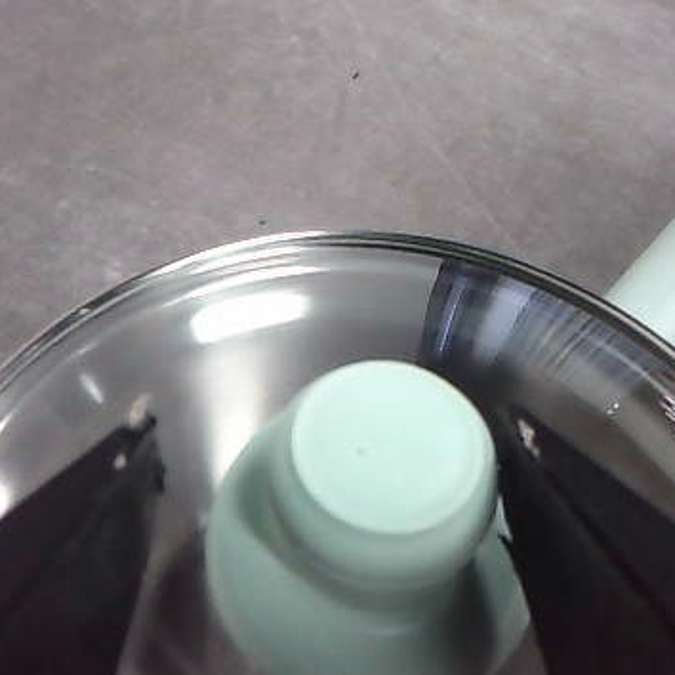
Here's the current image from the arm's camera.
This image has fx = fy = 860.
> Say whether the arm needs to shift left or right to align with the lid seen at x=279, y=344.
Left, as far as I can tell.
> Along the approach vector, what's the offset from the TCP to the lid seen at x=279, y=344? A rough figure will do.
The lid seen at x=279, y=344 is 6 cm ahead.
